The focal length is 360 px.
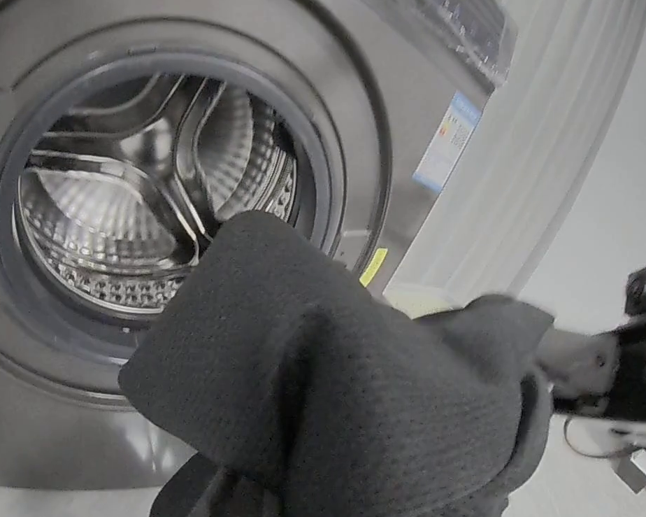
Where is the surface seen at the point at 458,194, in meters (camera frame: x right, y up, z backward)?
(0.550, 0.252, -1.418)

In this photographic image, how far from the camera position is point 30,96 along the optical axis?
191 millimetres

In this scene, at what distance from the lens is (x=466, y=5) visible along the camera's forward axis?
316mm

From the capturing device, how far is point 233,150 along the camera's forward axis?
1.982ft

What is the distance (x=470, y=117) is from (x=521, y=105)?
1228 millimetres

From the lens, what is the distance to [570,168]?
1.897m

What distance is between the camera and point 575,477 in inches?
44.70

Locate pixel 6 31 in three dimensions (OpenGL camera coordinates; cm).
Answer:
(-21.2, 15.0, -15.9)

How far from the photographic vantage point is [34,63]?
183 millimetres

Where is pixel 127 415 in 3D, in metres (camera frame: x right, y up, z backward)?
(-0.231, -0.195, -0.386)

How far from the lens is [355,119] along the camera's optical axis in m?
0.343

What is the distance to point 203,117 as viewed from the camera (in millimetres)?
527

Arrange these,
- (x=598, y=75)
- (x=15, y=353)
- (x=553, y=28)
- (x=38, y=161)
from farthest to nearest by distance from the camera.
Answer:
(x=598, y=75) → (x=553, y=28) → (x=38, y=161) → (x=15, y=353)

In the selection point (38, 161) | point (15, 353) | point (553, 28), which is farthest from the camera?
point (553, 28)

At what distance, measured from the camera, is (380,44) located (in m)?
0.299

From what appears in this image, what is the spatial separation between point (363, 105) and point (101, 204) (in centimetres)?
45.2

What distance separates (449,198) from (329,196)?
1.156 m

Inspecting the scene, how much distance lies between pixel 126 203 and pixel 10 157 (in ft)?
1.191

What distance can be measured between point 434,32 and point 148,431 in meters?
0.575

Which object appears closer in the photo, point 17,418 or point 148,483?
point 17,418

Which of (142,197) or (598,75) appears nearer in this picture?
(142,197)

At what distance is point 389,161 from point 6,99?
35.8 cm

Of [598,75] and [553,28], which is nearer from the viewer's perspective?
[553,28]
